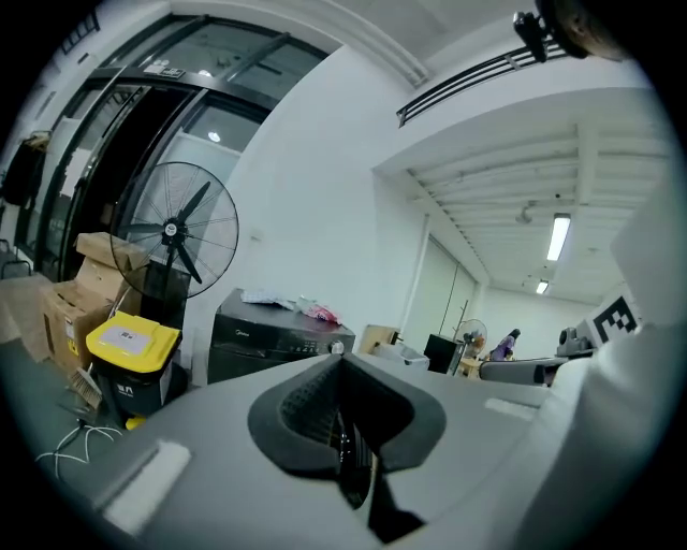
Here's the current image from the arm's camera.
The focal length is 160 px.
machine pixel:
(269,343)
sensor-to-pixel (293,154) distance:
1158 millimetres.
pixel (351,215) depth from viewpoint:
1516 millimetres.
